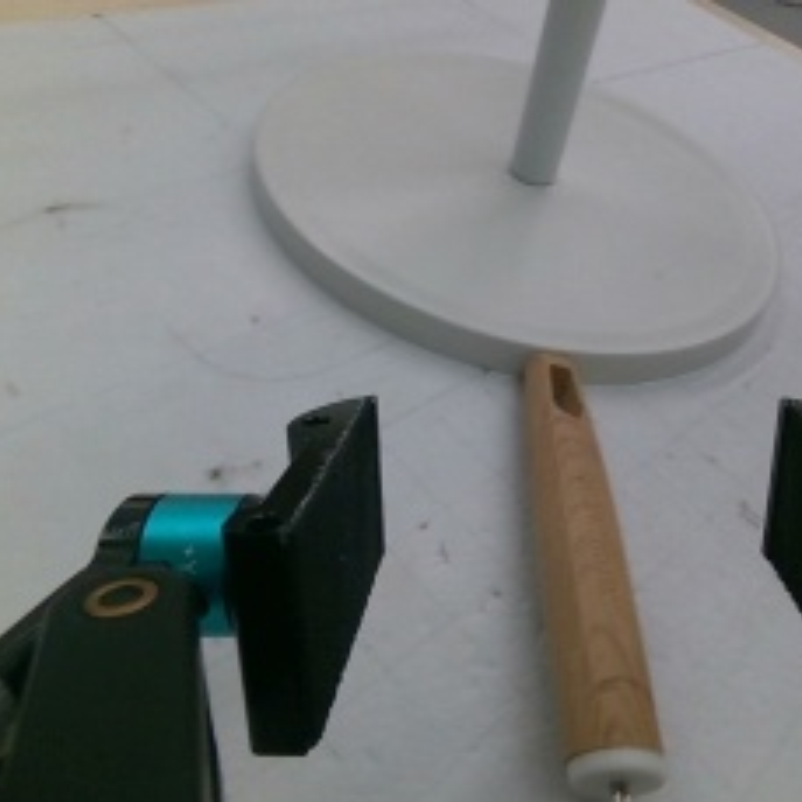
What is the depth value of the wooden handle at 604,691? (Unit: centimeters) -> 15.2
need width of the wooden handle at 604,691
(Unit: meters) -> 0.019
